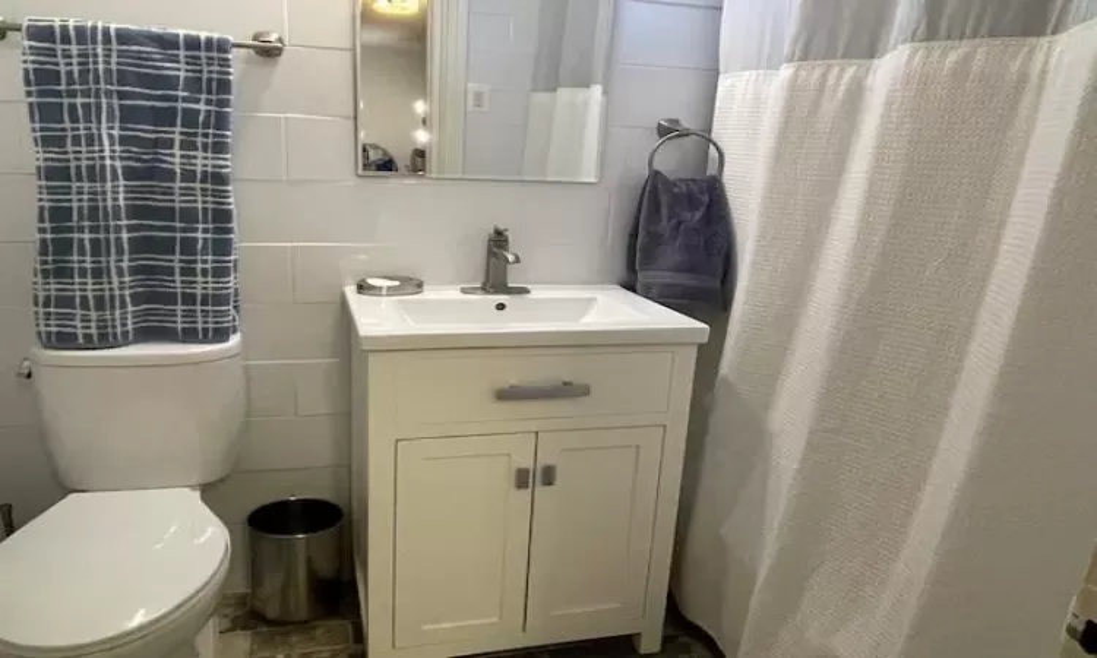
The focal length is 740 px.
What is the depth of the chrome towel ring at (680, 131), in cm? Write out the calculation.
Edge pixels: (647, 158), (725, 158)
True span: about 18.9 cm
Span in pixels = 725 - 647 = 78 px
Distance = focal length * true span / span in pixels = 740 * 18.9 / 78 = 179.3 cm
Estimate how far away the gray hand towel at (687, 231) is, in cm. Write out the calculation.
Edge pixels: (680, 177), (680, 308)
True span: about 31.2 cm
Span in pixels = 308 - 177 = 131 px
Distance = focal length * true span / span in pixels = 740 * 31.2 / 131 = 176.2 cm
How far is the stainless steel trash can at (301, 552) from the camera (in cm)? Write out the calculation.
Edge pixels: (295, 497), (295, 622)
True span: about 29.7 cm
Span in pixels = 622 - 497 = 125 px
Distance = focal length * true span / span in pixels = 740 * 29.7 / 125 = 175.8 cm
